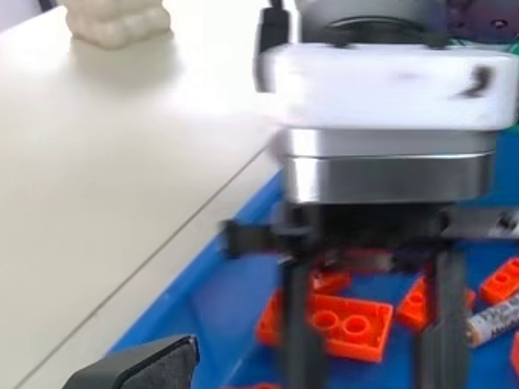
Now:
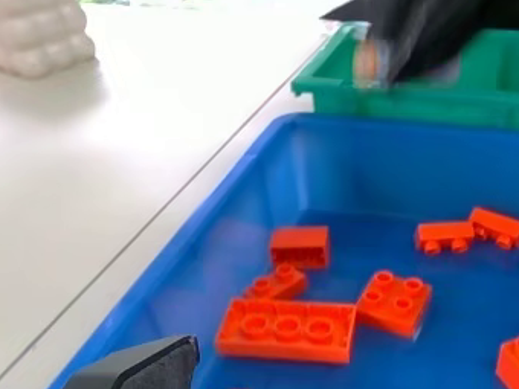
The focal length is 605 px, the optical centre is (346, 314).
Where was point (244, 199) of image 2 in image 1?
hidden
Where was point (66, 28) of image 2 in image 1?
[144, 0]
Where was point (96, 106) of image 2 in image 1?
[170, 79]
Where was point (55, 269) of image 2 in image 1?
[114, 244]
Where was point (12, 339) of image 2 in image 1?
[70, 310]
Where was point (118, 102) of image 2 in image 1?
[189, 78]
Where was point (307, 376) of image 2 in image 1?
[336, 374]
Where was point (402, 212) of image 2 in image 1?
hidden
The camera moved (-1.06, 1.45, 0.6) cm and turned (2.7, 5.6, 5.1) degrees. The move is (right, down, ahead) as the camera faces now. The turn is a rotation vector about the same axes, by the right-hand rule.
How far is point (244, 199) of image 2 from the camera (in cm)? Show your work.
Match in image 1: hidden, so can't triangulate
Estimated depth: about 29.4 cm
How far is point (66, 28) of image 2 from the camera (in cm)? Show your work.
Match in image 1: (144, 0)
Lens distortion: too large to triangulate
Estimated depth: about 58.5 cm
